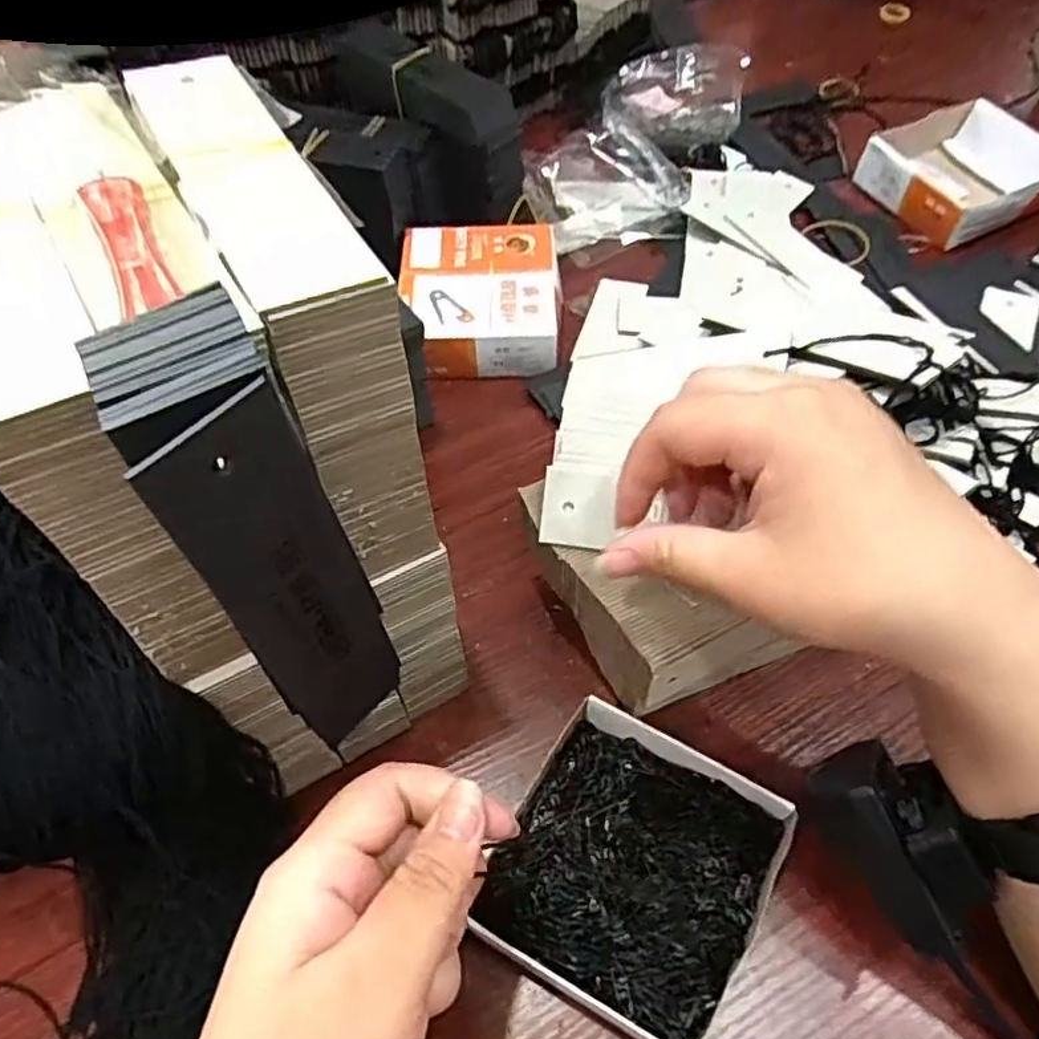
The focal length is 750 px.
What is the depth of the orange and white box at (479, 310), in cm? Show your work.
Edges: (398, 292), (560, 292)
Physical span ≈ 10.3 cm
Apparent span = 560 − 398 = 162 px
Distance from the camera = focal length × physical span / apparent span = 750 × 10.3 / 162 = 47.7 cm
